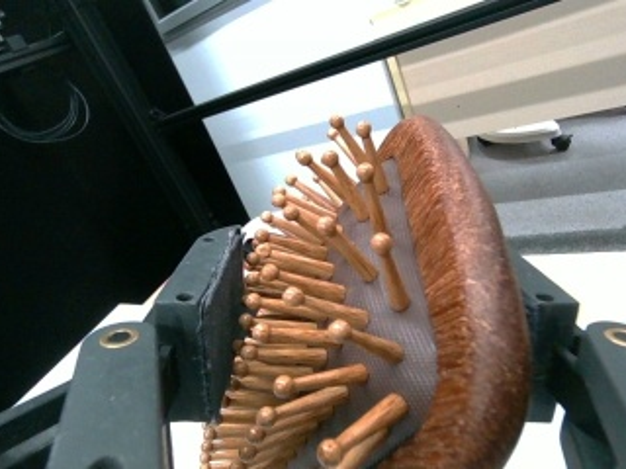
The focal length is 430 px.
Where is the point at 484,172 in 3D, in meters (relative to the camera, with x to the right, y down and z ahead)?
(0.686, -0.247, 1.705)

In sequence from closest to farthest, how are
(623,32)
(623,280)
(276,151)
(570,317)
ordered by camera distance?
(570,317) < (623,280) < (623,32) < (276,151)

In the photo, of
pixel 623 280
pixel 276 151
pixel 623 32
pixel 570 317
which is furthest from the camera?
pixel 276 151

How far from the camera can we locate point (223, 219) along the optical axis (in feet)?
5.07

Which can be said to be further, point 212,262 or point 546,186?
point 546,186

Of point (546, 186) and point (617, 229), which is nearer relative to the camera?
point (617, 229)

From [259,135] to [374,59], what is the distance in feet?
2.33

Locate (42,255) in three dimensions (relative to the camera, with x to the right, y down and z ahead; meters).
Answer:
(-0.801, 0.061, 1.243)

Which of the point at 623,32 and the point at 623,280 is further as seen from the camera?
the point at 623,32

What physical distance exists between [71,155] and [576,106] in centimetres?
146.3

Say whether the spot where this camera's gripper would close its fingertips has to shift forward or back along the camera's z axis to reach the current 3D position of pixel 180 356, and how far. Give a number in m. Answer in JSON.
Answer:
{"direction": "back", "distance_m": 0.033}

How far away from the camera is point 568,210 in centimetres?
132.4

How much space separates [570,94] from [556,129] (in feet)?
1.76

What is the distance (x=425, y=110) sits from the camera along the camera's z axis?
4.229ft

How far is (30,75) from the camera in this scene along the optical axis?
4.022 ft

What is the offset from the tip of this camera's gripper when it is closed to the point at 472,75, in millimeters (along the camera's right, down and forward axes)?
(433, -448, 1062)

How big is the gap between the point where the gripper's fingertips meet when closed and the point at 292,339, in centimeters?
3.0

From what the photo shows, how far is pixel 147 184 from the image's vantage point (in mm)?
1485

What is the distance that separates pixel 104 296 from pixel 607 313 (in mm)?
1423

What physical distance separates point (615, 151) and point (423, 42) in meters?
1.02

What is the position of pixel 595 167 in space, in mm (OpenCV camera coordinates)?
(964, -230, 1446)

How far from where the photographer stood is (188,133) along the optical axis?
137.9 cm

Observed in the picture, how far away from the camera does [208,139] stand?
1371mm

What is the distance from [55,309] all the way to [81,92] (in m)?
0.67

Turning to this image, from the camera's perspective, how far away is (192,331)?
0.08m

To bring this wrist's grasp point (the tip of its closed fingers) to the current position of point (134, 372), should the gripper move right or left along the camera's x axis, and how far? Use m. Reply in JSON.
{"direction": "left", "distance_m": 0.035}

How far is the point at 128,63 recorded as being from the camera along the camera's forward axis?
51.43 inches
